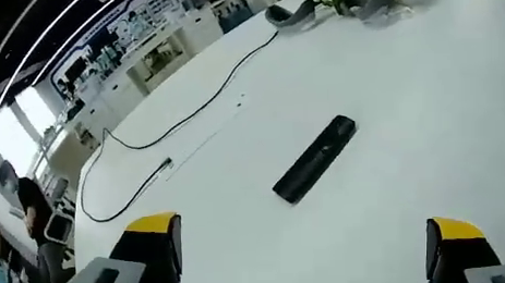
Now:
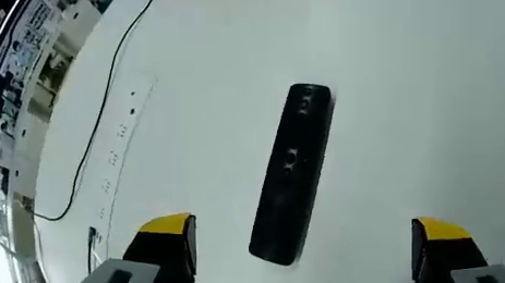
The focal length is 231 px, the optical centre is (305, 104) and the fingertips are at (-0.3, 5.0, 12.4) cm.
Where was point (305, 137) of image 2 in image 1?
[334, 143]
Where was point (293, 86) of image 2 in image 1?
[337, 116]
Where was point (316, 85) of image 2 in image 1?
[349, 119]
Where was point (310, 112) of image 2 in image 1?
[340, 132]
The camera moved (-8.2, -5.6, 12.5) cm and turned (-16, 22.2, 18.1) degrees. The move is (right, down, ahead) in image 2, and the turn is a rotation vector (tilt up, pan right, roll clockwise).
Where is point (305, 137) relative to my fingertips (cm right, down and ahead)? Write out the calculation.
In image 1: (334, 143)
Lens distortion: small
Corrected for the turn = (334, 143) rotated by (16, -22.2, -18.1) degrees = (245, 82)
Shift in x = 245 - 305 = -60 px
Pixels from centre = 245 - 305 = -60 px
Depth = (focal length * move right - pixels from centre * move ahead) / shift = (231 * (-8.2) - (-60) * 12.5) / (-60) = (-1894.2 - (-750)) / (-60) = -1144.2 / (-60) = 19.1 cm
Right of the camera = (x - centre x) * depth / focal length = (305 - 305) * 19.1 / 231 = 0.0 cm
Down from the camera = (y - centre y) * depth / focal length = (137 - 104) * 19.1 / 231 = 2.7 cm
Offset = (right, down, depth) - fingertips = (0.0, 2.7, 19.1) - (-0.3, 5.0, 12.4) = (0.3, -2.3, 6.7) cm
Is that point where the fingertips would close? no
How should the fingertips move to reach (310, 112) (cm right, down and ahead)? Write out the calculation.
In image 1: (340, 132)
Lens distortion: small
Corrected for the turn = (340, 132) rotated by (16, -22.2, -18.1) degrees = (247, 69)
Shift in x = 247 - 310 = -63 px
Pixels from centre = 247 - 305 = -58 px
Depth = (focal length * move right - pixels from centre * move ahead) / shift = (231 * (-8.2) - (-58) * 12.5) / (-63) = (-1894.2 - (-725)) / (-63) = -1169.2 / (-63) = 18.6 cm
Right of the camera = (x - centre x) * depth / focal length = (310 - 305) * 18.6 / 231 = 0.4 cm
Down from the camera = (y - centre y) * depth / focal length = (112 - 104) * 18.6 / 231 = 0.6 cm
Offset = (right, down, depth) - fingertips = (0.4, 0.6, 18.6) - (-0.3, 5.0, 12.4) = (0.7, -4.4, 6.2) cm
Is that point where the fingertips would close? no
